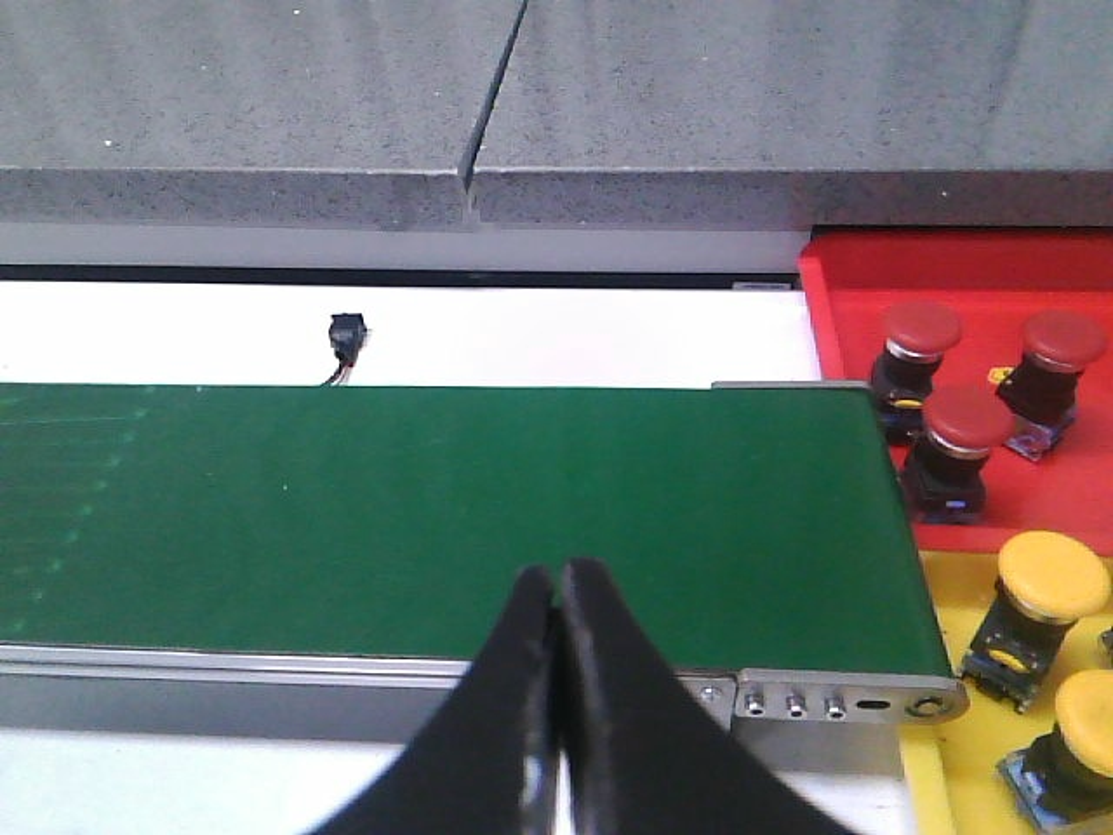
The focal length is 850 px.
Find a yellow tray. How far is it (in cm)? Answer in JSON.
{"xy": [960, 795], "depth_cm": 34.2}
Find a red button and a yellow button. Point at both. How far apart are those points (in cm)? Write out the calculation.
Red button: pixel (926, 329), depth ≈ 42.8 cm
Yellow button: pixel (1056, 578), depth ≈ 32.4 cm
Difference in the image plane ≈ 10.1 cm
Depth difference = 42.8 - 32.4 = 10.4 cm
Distance = √(difference in the image plane² + depth difference²) = √(10.1² + 10.4²) = 14.5 cm
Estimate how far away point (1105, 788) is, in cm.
29.6
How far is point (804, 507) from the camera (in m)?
0.363
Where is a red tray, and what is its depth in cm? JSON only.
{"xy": [999, 277], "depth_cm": 56.0}
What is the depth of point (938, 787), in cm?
32.0
